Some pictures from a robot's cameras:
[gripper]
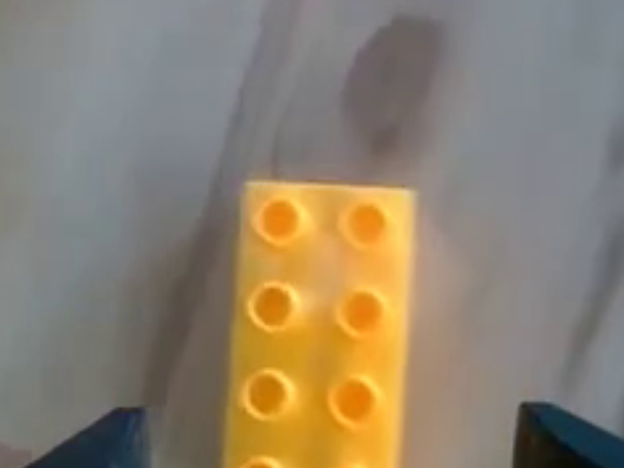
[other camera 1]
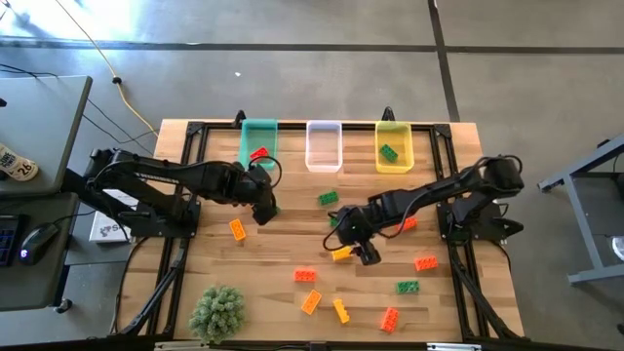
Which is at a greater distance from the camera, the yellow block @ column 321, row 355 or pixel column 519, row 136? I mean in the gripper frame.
pixel column 519, row 136
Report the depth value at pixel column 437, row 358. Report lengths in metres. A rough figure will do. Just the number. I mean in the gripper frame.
0.18
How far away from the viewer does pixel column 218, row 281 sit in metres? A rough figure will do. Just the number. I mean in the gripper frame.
0.18
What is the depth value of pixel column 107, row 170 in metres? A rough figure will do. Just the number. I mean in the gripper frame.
0.19
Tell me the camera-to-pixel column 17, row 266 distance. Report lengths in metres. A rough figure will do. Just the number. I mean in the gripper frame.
0.18
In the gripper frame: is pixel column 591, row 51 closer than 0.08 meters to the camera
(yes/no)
no
